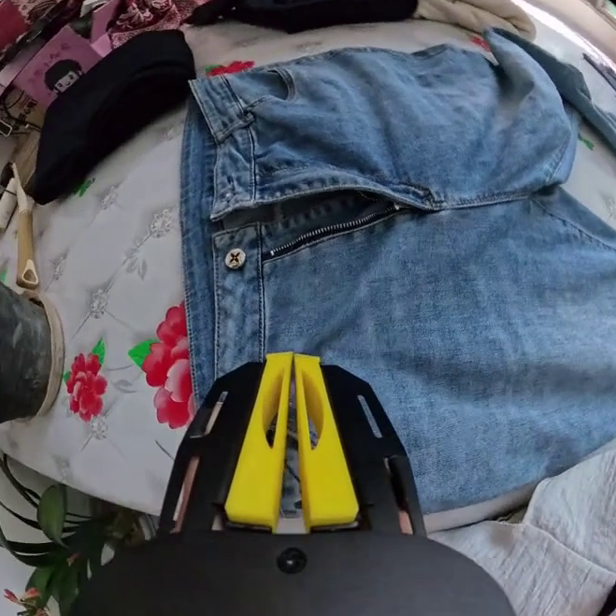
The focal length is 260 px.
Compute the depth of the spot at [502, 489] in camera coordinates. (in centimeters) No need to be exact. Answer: 13
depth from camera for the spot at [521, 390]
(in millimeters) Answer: 157
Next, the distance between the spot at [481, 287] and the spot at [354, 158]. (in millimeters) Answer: 144
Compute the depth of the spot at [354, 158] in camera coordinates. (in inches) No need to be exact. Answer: 8
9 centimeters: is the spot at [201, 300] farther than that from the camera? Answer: Yes
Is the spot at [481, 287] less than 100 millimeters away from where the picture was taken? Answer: No
